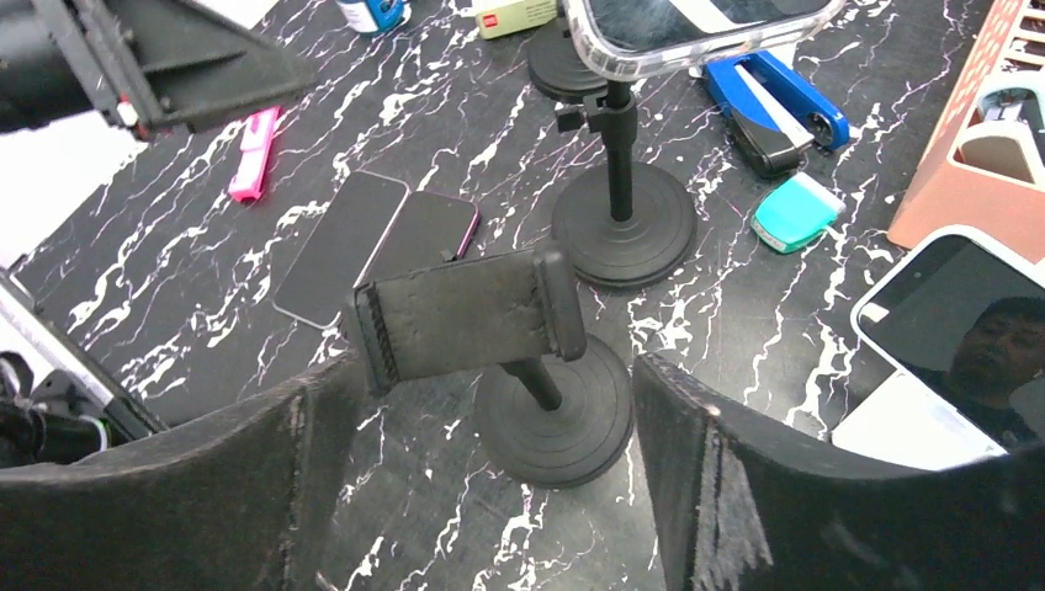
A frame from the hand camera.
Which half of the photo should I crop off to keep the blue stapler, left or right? left
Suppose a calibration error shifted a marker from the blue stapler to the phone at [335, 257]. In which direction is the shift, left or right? left
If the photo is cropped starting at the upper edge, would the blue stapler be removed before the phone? yes
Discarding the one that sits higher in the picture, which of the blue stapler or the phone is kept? the phone
